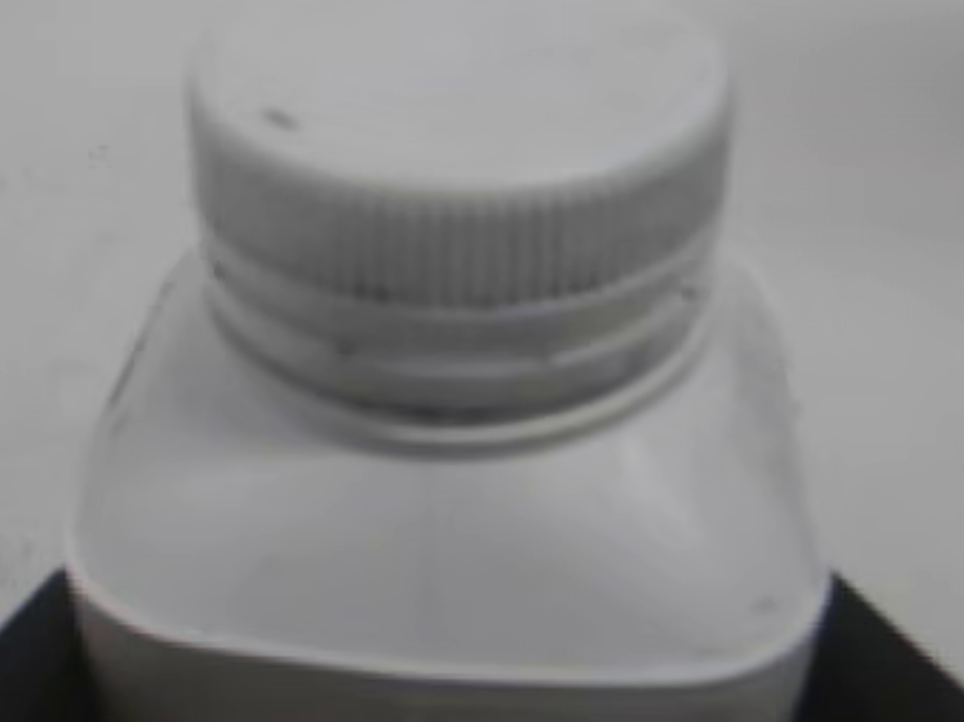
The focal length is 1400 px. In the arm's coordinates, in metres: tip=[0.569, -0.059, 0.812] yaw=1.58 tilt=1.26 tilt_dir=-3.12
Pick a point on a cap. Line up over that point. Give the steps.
Cap: pixel (463, 146)
Going straight down, the gripper lands at: (439, 673)
Gap right in the image ≈ 0.002 m
Gap up in the image ≈ 0.007 m
Image right, in the arm's axes = (cos(yaw), sin(yaw)) = (cos(1.58), sin(1.58)) = (-0.009, 1.000)
Image up, in the arm's axes = (-sin(yaw), cos(yaw)) = (-1.000, -0.009)
Move = gap right × image right + gap up × image up = 0.002 × (-0.009, 1.000) + 0.007 × (-1.000, -0.009) = (-0.007, 0.002) m
Target = tip + move = (0.569, -0.059) + (-0.007, 0.002) = (0.562, -0.057) m
Length of the move = √((-0.007)² + 0.002²) = 0.007 m
Lined up before moving (within 0.02 m)? 0.007 < 0.02, so yes
